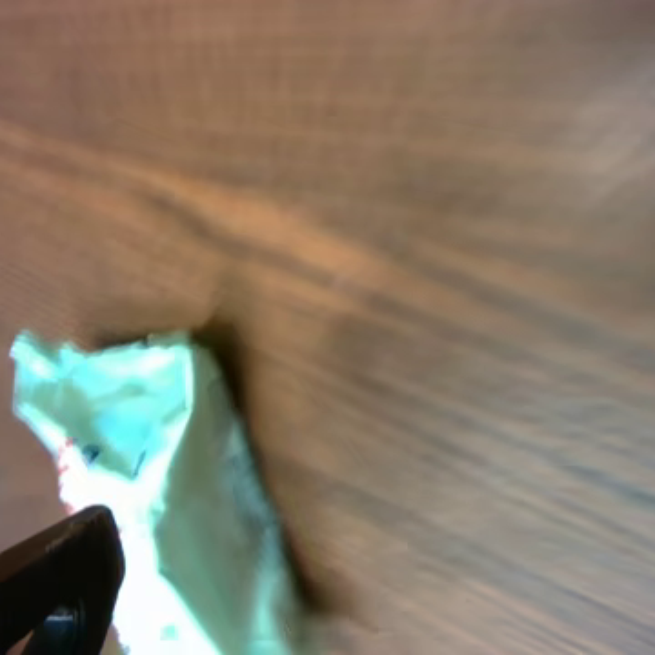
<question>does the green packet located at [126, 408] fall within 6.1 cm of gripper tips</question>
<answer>No</answer>
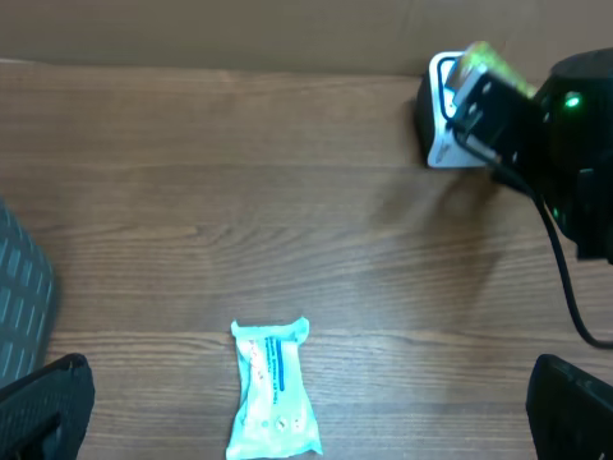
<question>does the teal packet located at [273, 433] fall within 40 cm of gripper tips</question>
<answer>Yes</answer>
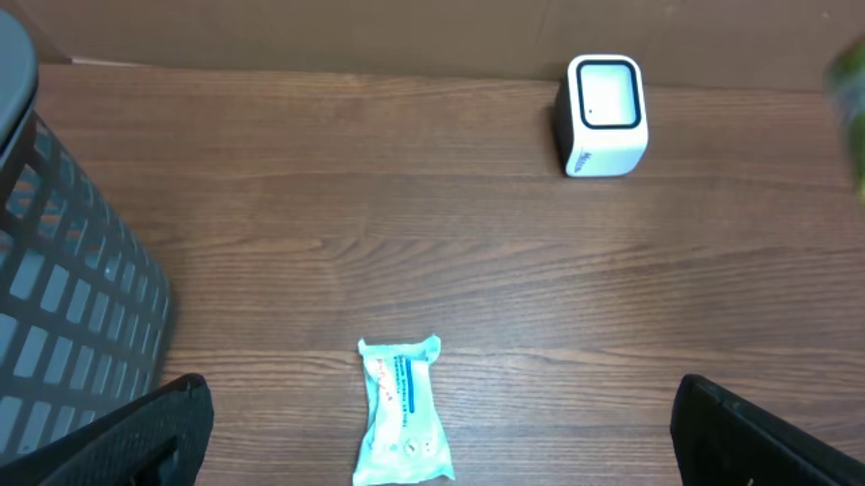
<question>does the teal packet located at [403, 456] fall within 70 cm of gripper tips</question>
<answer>Yes</answer>
